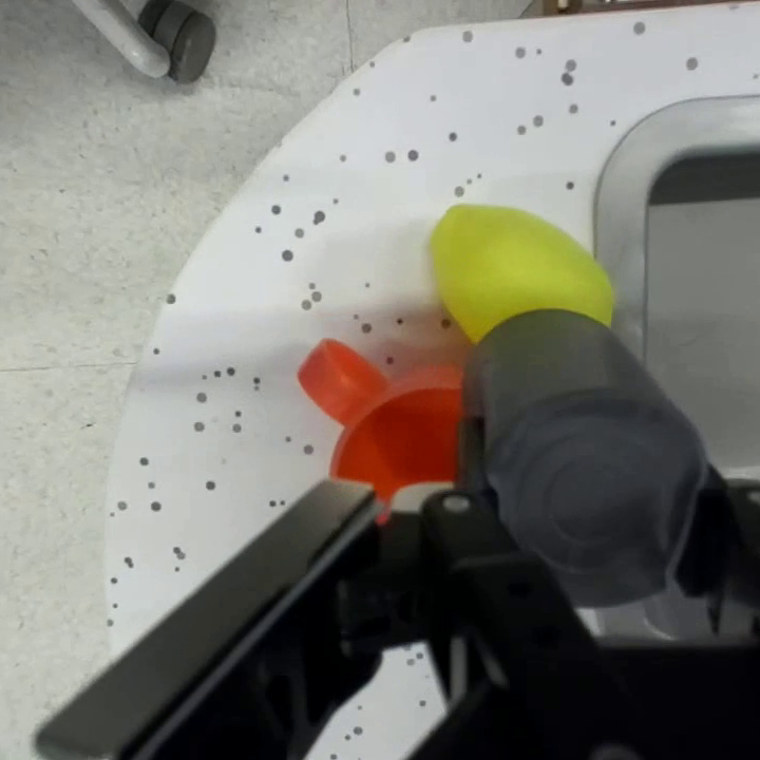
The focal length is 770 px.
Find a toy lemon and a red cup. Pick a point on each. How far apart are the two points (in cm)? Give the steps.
Toy lemon: at (514, 267), depth ~ 19.5 cm
Red cup: at (397, 415), depth ~ 20.3 cm
Offset in the image plane ~ 4.8 cm
Depth offset = 20.3 - 19.5 = 0.8 cm
Total distance = sqrt(offset in the image plane**2 + depth offset**2) = sqrt(4.8**2 + 0.8**2) = 4.9 cm
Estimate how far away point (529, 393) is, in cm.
14.7
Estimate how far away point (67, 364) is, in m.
0.797
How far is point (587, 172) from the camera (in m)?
0.219
